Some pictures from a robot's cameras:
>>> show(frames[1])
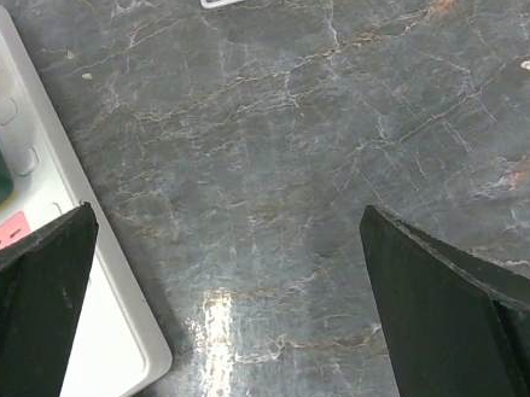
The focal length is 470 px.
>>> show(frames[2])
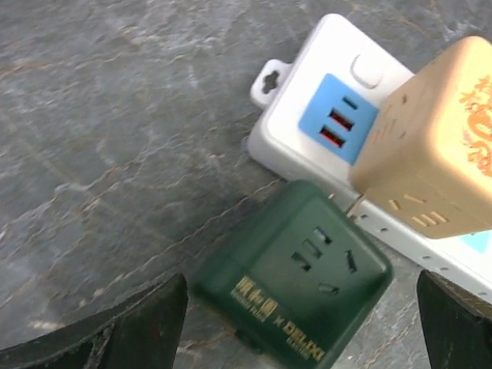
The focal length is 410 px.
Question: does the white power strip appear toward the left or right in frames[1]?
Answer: Left.

